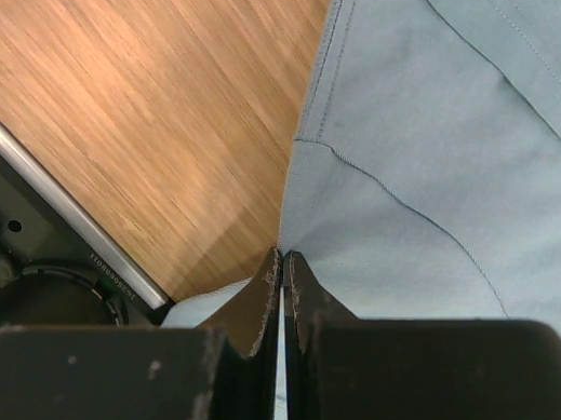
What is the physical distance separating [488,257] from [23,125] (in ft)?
0.80

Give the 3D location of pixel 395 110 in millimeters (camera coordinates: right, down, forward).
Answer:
(55, -48, 203)

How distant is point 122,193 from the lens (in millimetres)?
217

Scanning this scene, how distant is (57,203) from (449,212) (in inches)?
7.87

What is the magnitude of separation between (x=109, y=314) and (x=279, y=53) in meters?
0.16

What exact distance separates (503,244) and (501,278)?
0.067 ft

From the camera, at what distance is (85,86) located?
0.656ft

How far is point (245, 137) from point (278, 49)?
0.146 feet

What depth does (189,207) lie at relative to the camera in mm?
221

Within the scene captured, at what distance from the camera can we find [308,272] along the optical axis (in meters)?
0.12

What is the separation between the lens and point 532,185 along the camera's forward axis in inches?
8.35

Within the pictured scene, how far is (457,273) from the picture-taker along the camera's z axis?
0.749 feet

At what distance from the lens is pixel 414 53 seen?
19.5 centimetres

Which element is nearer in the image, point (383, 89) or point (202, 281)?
point (383, 89)

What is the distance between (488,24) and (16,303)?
0.25m

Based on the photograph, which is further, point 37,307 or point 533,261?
point 533,261

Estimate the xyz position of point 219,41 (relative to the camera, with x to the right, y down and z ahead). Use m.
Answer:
(-0.028, -0.078, 0.196)

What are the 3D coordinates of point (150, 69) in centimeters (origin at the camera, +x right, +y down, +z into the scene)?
(-6.0, -6.5, 19.9)

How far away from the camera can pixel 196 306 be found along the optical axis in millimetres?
229

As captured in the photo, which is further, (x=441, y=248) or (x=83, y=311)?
(x=441, y=248)

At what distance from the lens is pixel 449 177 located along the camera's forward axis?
213 mm
